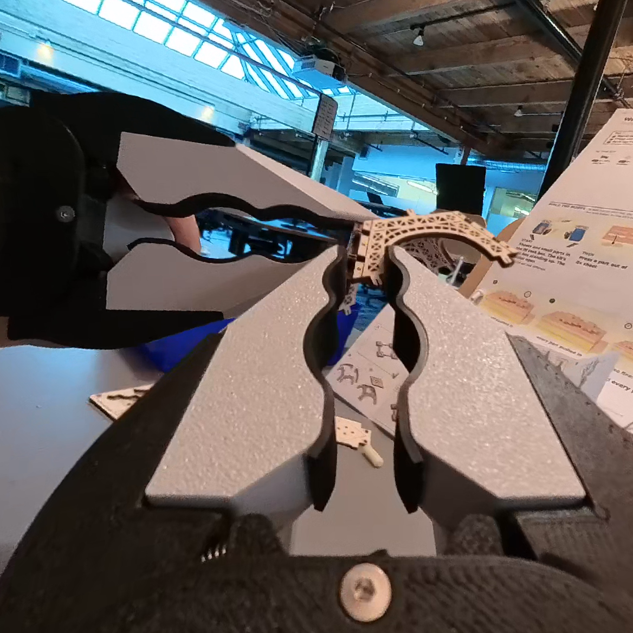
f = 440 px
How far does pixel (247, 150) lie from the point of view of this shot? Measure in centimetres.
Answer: Pixel (247, 150) is at a depth of 16.4 cm.
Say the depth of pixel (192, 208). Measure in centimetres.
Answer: Along the camera's viewing axis, pixel (192, 208) is 17.0 cm out.
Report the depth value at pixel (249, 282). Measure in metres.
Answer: From the viewpoint of this photo, pixel (249, 282) is 0.165 m away.
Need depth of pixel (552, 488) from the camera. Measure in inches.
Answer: Pixel (552, 488) has a depth from the camera of 2.5 in.
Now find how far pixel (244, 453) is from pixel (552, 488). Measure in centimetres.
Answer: Going straight from pixel (552, 488) to pixel (244, 453) covers 4.7 cm.
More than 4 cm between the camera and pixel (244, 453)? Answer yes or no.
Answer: yes
